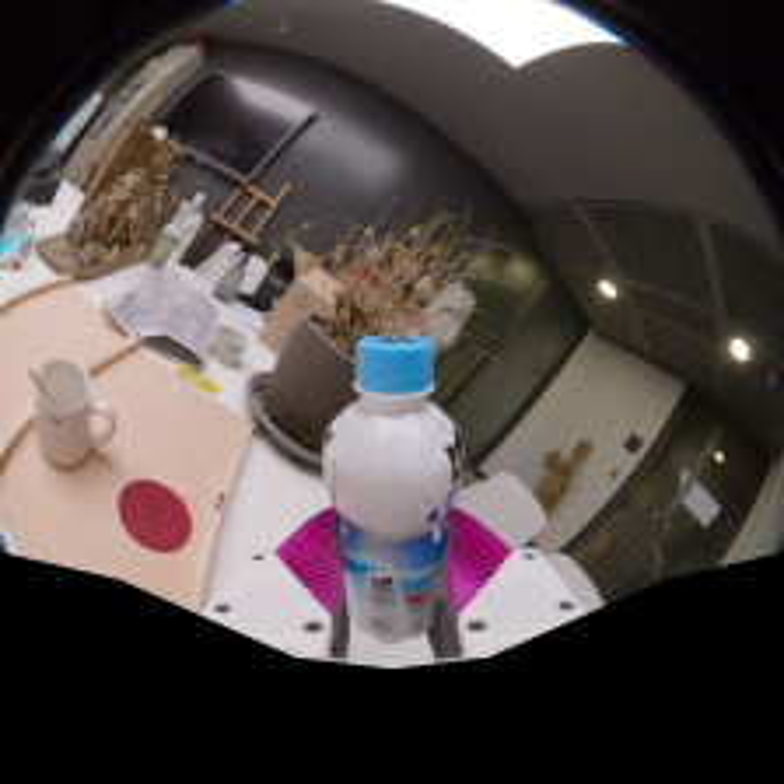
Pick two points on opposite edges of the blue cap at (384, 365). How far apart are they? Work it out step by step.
Actual size ≈ 2.5 cm
Opposite edges: (355, 365), (432, 365)
Size in the image = 432 - 355 = 77 px
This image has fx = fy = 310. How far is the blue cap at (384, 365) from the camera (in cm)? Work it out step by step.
Depth = focal length × actual size / size in the image = 310 × 2.5 / 77 = 10.1 cm
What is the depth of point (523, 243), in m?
2.85
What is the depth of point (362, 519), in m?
0.10
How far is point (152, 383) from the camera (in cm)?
36.6
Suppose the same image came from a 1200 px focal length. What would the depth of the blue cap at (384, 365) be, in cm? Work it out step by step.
Depth = focal length × actual size / size in the image = 1200 × 2.5 / 77 = 39.0 cm
